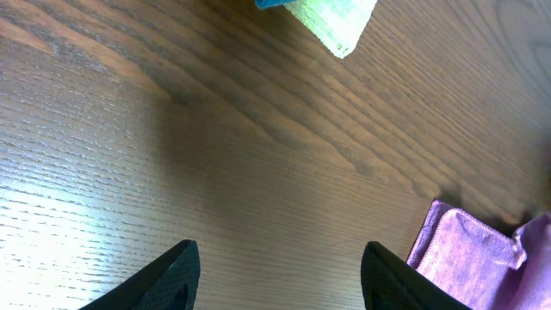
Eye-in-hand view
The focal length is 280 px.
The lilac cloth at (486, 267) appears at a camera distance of 0.364 meters.
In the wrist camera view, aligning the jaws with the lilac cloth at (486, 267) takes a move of 0.276 meters right and 0.220 meters down.
